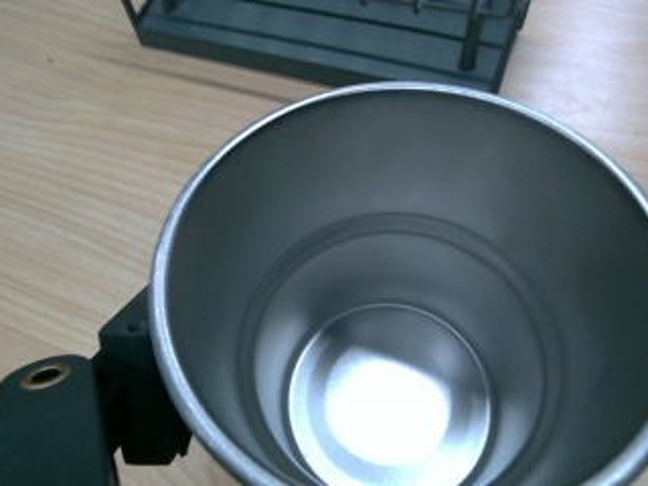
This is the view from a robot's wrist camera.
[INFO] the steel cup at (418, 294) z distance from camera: 109 millimetres
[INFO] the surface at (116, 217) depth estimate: 211 millimetres
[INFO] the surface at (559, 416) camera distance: 70 millimetres
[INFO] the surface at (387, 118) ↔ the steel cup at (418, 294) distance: 48 millimetres
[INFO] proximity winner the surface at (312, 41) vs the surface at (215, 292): The surface at (215, 292)
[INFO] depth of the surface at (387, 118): 78 millimetres
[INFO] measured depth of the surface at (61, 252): 202 millimetres
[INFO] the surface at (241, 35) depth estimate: 265 millimetres
